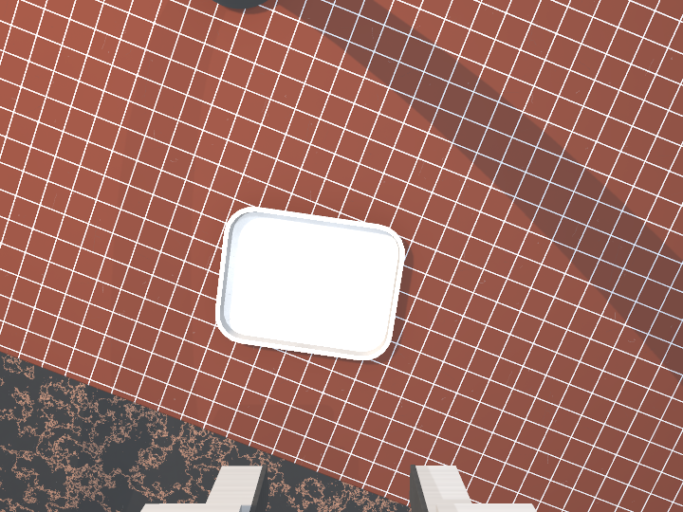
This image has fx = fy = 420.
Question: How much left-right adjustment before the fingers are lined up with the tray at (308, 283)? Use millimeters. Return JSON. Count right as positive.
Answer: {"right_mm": -28}

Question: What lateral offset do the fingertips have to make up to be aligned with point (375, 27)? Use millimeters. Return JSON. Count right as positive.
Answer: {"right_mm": 31}

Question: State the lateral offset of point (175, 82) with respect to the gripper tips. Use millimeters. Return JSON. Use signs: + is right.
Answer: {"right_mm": -146}

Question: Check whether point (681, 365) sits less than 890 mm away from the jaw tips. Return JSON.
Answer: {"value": true}

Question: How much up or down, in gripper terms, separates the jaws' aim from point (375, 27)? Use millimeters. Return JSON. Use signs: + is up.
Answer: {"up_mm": 220}

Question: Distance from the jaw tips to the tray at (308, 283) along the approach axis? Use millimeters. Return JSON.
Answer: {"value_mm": 282}

